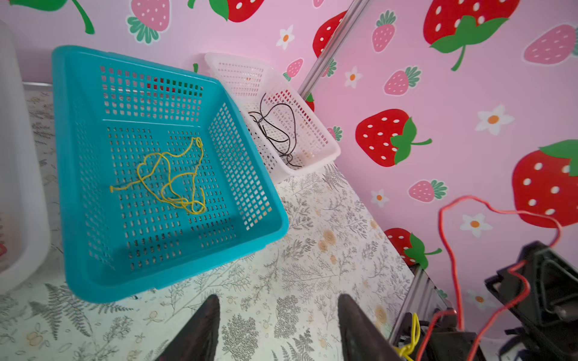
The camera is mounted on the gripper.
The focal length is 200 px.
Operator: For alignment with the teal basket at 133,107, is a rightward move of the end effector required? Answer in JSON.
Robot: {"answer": false}
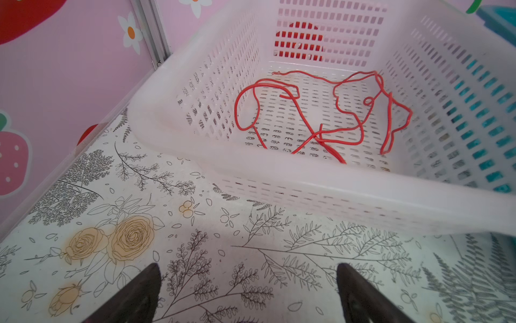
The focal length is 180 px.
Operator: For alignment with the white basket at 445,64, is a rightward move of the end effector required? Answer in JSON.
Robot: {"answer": true}
